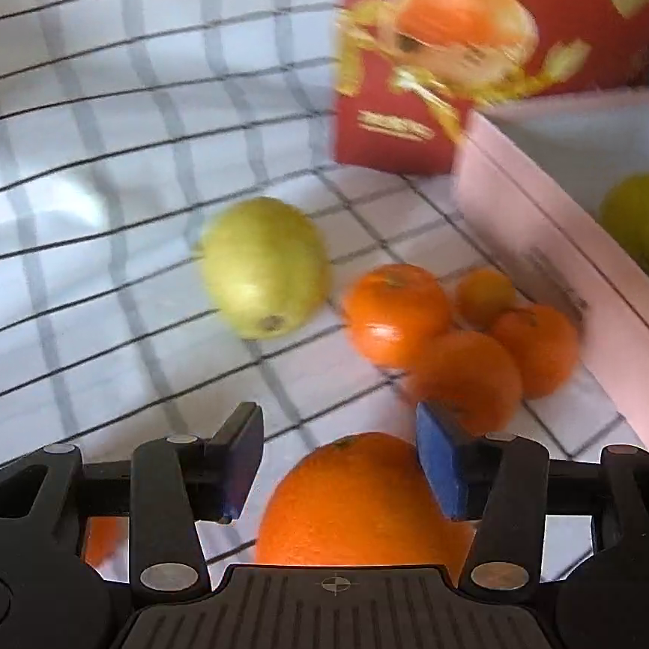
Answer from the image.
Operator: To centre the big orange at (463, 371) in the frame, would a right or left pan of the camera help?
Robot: Right
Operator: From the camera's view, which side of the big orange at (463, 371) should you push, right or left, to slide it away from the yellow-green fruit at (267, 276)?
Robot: Left
